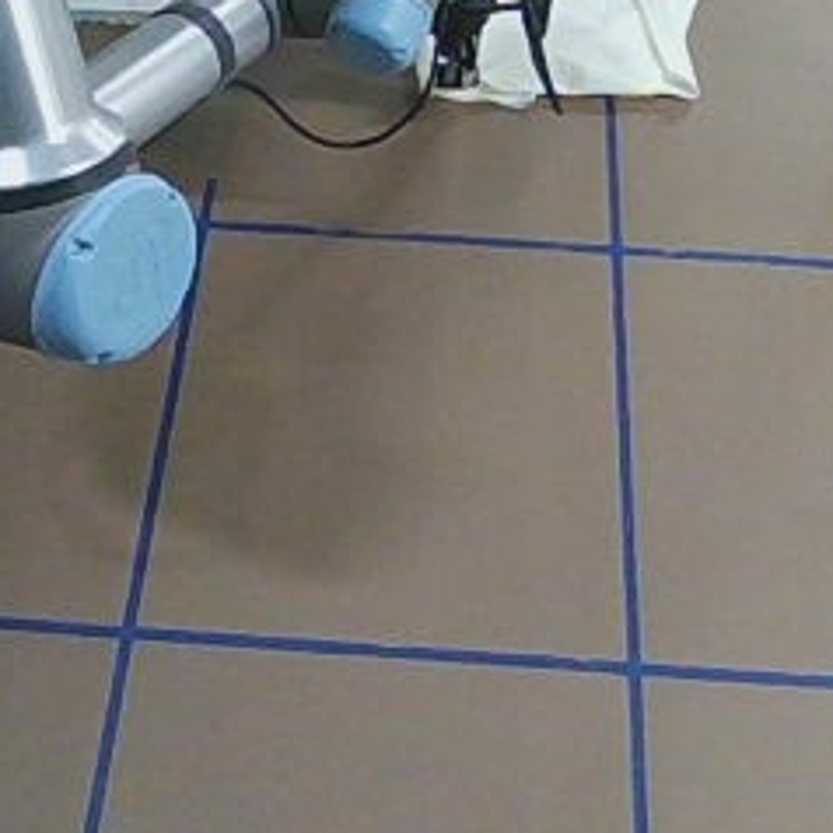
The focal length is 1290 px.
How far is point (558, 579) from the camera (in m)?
1.047
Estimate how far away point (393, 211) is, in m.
1.260
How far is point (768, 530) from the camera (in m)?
1.069
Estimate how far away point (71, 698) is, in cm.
99.1
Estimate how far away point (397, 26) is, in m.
1.013
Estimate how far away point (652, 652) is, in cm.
100.8
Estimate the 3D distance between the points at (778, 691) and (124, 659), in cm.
50.6
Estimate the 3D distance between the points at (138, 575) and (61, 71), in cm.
48.6
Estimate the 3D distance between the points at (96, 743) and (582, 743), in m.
0.366
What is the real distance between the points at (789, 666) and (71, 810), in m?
0.552
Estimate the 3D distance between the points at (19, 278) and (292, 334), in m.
0.460
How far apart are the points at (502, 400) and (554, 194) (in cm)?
23.7
